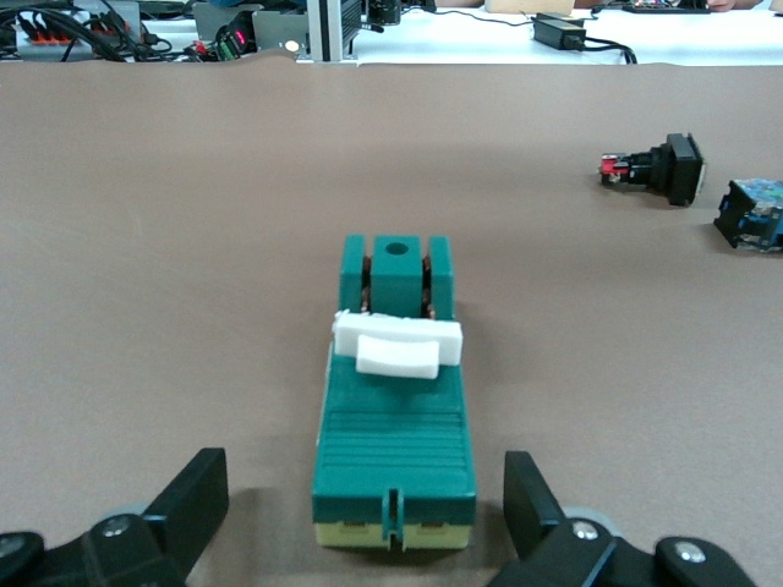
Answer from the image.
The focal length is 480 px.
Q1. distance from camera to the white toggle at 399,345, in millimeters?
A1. Roughly 139 mm

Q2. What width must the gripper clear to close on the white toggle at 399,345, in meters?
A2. Roughly 0.011 m

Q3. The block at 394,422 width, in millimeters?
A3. Roughly 43 mm

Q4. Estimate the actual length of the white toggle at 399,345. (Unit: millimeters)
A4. Roughly 24 mm

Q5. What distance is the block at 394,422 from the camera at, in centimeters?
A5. Roughly 13.8 cm

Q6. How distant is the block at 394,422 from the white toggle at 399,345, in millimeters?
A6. Roughly 23 mm

